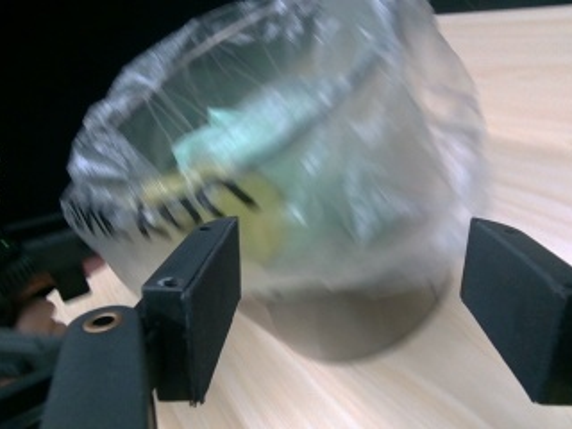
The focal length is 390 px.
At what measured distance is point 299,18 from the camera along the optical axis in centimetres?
22.2

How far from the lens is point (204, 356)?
0.078m

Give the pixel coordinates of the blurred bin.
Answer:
(294, 204)

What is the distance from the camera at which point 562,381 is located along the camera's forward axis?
0.068 meters

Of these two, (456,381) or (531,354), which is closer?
(531,354)

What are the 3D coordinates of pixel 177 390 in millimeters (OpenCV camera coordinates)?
(-20, 33, 74)

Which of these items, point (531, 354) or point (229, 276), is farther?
point (229, 276)

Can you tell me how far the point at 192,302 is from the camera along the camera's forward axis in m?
0.071

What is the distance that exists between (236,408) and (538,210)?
9.03 inches

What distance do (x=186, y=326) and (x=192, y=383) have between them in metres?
0.012

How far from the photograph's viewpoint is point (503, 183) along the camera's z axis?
0.258 metres

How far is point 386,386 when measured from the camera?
212 millimetres

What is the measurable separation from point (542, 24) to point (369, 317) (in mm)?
332

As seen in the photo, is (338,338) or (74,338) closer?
(74,338)

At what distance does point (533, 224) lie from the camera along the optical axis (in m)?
0.228

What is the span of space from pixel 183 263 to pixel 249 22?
0.649 feet

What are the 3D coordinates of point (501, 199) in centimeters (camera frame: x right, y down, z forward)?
(14.5, -1.0, 25.0)

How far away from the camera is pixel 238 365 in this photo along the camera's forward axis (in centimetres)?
27.1
